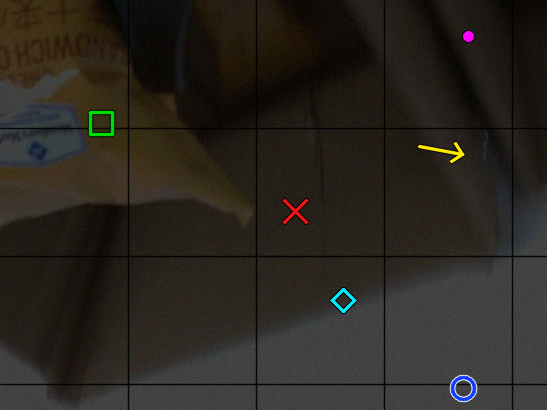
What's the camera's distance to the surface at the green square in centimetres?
approximately 9.2 cm
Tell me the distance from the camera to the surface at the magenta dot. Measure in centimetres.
approximately 26.6 cm
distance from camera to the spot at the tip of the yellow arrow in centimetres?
approximately 27.6 cm
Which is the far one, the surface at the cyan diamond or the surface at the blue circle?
the surface at the cyan diamond
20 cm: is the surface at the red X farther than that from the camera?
yes
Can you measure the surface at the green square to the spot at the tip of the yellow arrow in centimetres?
approximately 20.8 cm
